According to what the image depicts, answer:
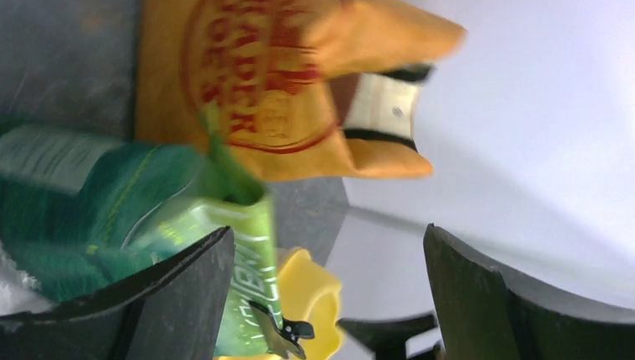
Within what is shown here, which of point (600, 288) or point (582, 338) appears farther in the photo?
point (600, 288)

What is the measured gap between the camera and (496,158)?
69.0cm

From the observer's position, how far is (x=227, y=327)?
0.301m

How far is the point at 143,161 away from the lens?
0.213 metres

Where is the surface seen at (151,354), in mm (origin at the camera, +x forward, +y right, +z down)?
(80, -36, 38)

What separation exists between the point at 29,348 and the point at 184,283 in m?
0.048

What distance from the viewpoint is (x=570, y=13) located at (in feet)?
1.370

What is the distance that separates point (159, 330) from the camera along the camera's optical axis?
84 millimetres

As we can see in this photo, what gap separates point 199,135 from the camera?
30.9cm

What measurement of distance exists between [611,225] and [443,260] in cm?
83.6

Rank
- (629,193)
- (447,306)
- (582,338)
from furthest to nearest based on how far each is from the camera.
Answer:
(629,193)
(447,306)
(582,338)

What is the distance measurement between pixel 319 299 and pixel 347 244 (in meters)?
0.545

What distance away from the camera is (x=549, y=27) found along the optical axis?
0.440 meters

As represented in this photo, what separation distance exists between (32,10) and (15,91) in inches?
2.25

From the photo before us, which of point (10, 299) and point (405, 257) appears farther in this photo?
point (405, 257)

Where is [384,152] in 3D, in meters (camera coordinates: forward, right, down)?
(0.333, 0.062, -0.025)

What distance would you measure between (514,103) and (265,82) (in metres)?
0.459

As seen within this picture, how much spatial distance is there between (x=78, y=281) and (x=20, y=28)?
0.177 meters

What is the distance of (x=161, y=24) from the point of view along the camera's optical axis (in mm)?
316

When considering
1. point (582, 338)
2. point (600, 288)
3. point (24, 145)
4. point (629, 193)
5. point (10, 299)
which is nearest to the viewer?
point (582, 338)

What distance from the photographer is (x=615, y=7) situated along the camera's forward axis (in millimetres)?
394

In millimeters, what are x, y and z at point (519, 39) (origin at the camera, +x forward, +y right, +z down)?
(470, 268, -186)
